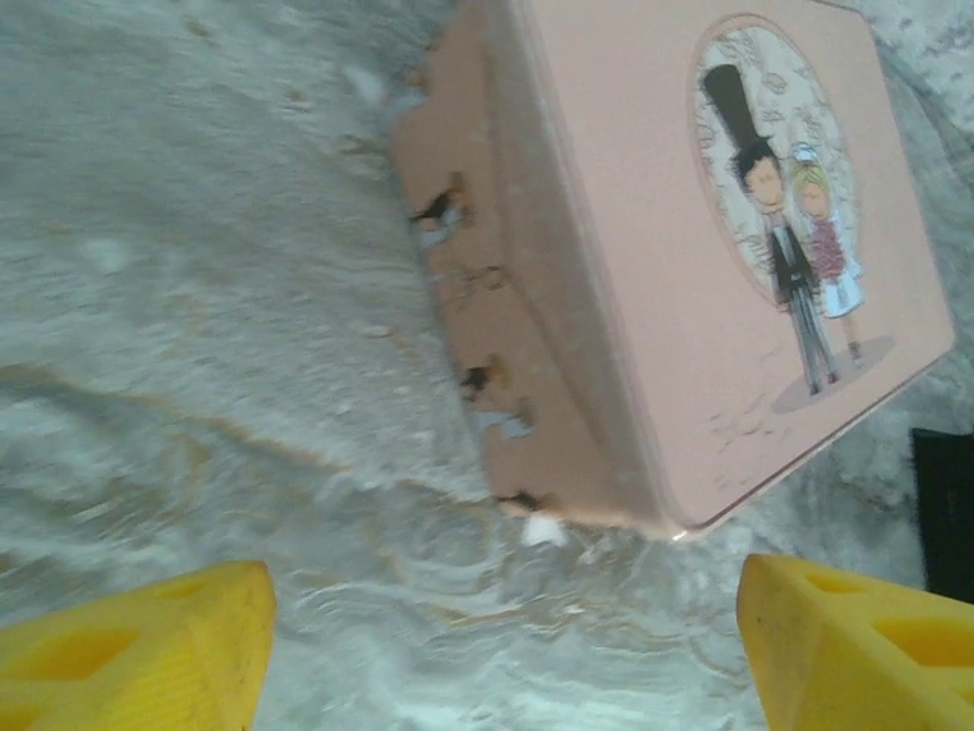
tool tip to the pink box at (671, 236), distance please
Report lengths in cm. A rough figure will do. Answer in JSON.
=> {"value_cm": 13}
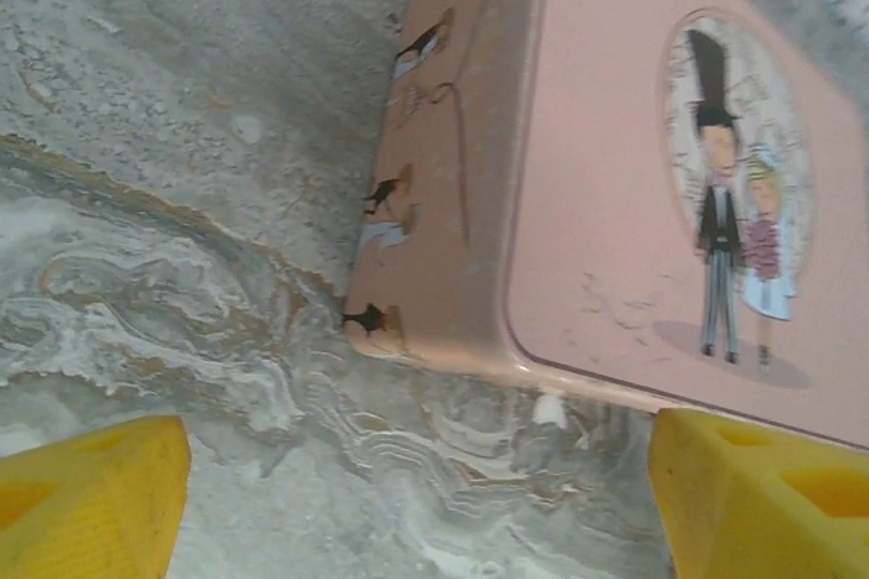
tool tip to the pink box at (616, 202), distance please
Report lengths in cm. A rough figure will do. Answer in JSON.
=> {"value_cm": 11}
